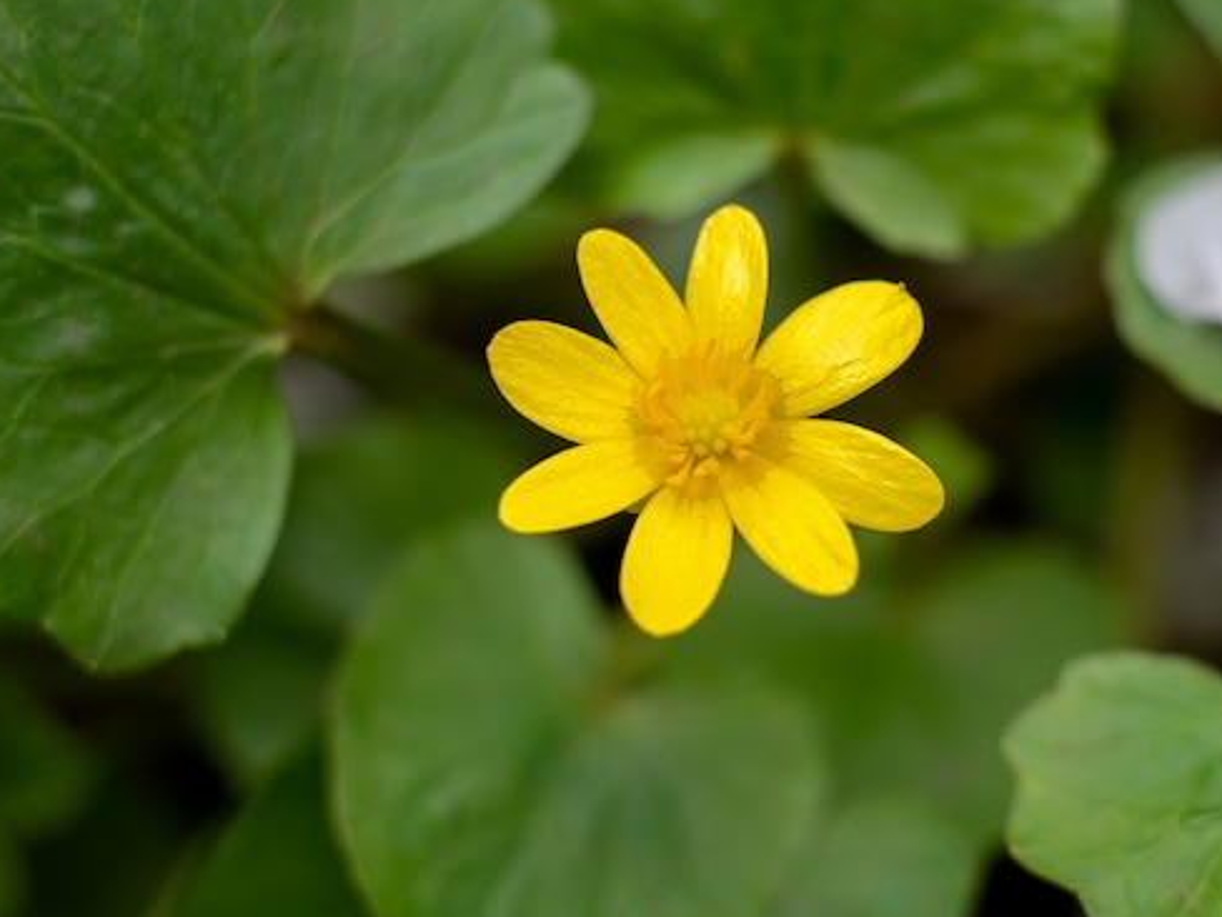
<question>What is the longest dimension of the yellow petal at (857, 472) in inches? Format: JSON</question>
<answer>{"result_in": 0.4}</answer>
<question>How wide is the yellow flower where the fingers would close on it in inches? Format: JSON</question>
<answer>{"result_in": 1.0}</answer>
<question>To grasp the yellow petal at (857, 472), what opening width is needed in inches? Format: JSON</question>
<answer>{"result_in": 0.2}</answer>
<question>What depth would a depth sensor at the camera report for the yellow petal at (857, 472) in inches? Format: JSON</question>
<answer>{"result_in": 5.0}</answer>
